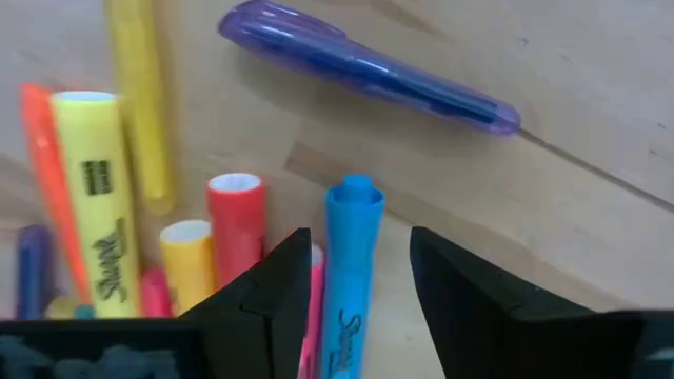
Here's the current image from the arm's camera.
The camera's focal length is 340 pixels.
<question>Which side of the purple marker at pixel column 364, row 70 needs a block so the fat yellow marker at pixel column 90, row 195 can't slide sideways into it, left or right, from the camera's view? Return JSON.</question>
<answer>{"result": "left"}</answer>
<question>To bring the fat yellow marker at pixel column 90, row 195 to the middle of the view, should the viewport pan right or left? Return JSON.</question>
<answer>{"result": "left"}</answer>
